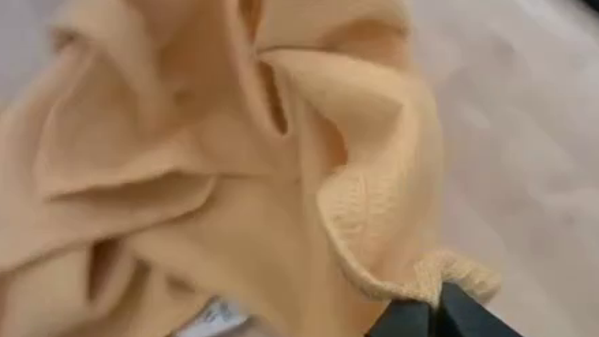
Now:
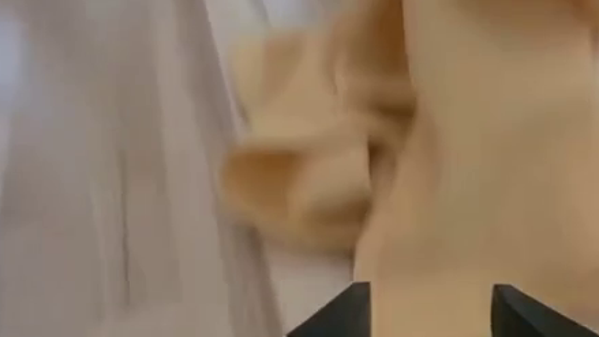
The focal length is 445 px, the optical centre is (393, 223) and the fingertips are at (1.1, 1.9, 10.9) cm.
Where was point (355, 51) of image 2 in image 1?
[55, 146]
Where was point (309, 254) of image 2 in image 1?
out of view
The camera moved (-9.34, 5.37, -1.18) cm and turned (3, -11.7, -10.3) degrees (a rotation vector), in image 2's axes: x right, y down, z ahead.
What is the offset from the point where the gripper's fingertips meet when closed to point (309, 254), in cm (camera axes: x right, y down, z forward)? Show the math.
Same point in image 1: out of view, so can't triangulate
Estimated depth ≈ 25.3 cm
Right of the camera = (x − centre x) × depth ÷ focal length = (309 − 393) × 25.3 ÷ 445 = -4.8 cm
Down from the camera = (y − centre y) × depth ÷ focal length = (254 − 223) × 25.3 ÷ 445 = 1.8 cm
From the fingertips = (right, down, depth) − fingertips = (-4.8, 1.8, 25.3) − (1.1, 1.9, 10.9) = (-5.9, -0.1, 14.4) cm
Would the fingertips close on that exact spot? no
